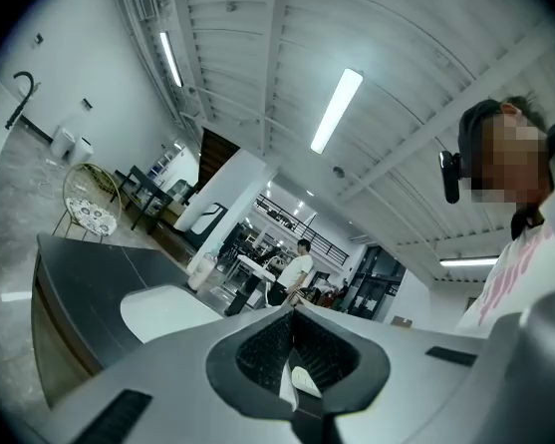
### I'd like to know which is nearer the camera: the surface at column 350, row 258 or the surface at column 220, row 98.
The surface at column 220, row 98.

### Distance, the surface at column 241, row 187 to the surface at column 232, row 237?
4.2 ft.

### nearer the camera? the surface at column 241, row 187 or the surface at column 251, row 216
The surface at column 241, row 187.

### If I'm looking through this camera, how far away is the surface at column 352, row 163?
6.9 ft.

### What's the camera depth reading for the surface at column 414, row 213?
6.3 ft.

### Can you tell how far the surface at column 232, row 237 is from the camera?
12.2 ft.

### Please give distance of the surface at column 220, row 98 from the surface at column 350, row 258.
21.8 ft.

